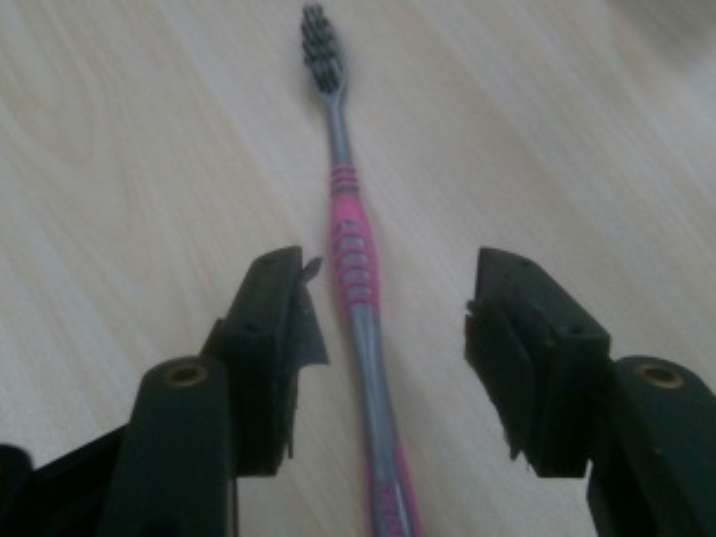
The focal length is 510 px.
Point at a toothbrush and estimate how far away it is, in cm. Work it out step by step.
Location: (355, 256)
Endpoints: (336, 274), (376, 268)
Size in the image = √((376 − 336)² + (274 − 268)²) = 40 px
Real size ≈ 1.2 cm
Distance = focal length × real size ÷ size in the image = 510 × 1.2 ÷ 40 = 15.3 cm
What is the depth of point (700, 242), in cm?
16.7
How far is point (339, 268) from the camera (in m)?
0.156
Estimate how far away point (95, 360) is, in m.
0.151
